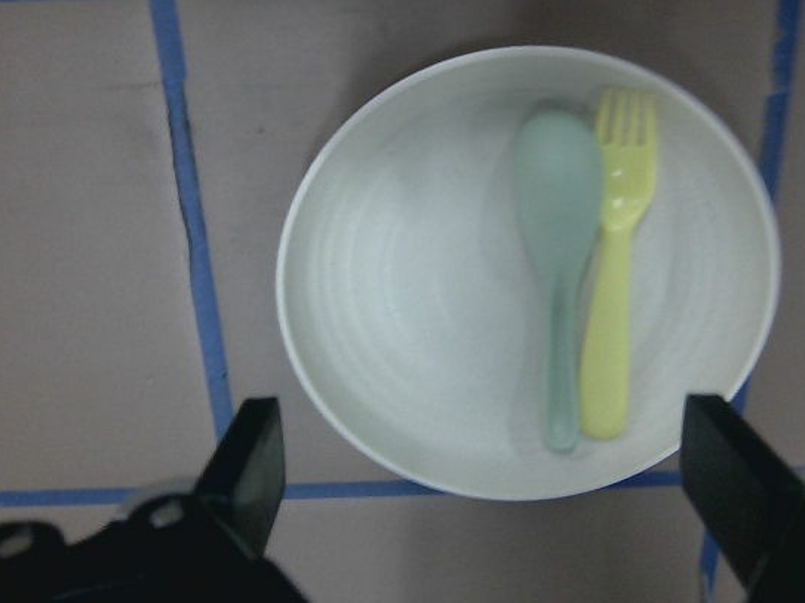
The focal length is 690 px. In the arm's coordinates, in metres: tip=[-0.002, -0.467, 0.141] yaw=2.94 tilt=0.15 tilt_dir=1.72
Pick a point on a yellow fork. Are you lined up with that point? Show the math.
Yellow fork: at (624, 125)
Spot straight below the gripper: (447, 221)
Error right in the image ≈ 0.067 m
Error up in the image ≈ 0.042 m
Image right, in the arm's axes = (cos(yaw), sin(yaw)) = (cos(2.94), sin(2.94)) = (-0.980, 0.200)
Image up, in the arm's axes = (-sin(yaw), cos(yaw)) = (-0.200, -0.980)
Move = error right × image right + error up × image up = 0.067 × (-0.980, 0.200) + 0.042 × (-0.200, -0.980) = (-0.074, -0.028) m
Target = tip + move = (-0.002, -0.467) + (-0.074, -0.028) = (-0.076, -0.495) m
Distance to move = √((-0.074)² + (-0.028)²) = 0.079 m
Lined up (within 0.02 m)? 0.079 ≥ 0.02, so no
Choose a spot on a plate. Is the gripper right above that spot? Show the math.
Plate: at (411, 310)
Spot straight below the gripper: (447, 221)
Error right in the image ≈ -0.017 m
Error up in the image ≈ -0.041 m
Image right, in the arm's axes = (cos(yaw), sin(yaw)) = (cos(2.94), sin(2.94)) = (-0.980, 0.200)
Image up, in the arm's axes = (-sin(yaw), cos(yaw)) = (-0.200, -0.980)
Move = error right × image right + error up × image up = -0.017 × (-0.980, 0.200) + (-0.041) × (-0.200, -0.980) = (0.025, 0.037) m
Target = tip + move = (-0.002, -0.467) + (0.025, 0.037) = (0.023, -0.430) m
Distance to move = √(0.025² + 0.037²) = 0.045 m
Lined up (within 0.02 m)? 0.045 ≥ 0.02, so no
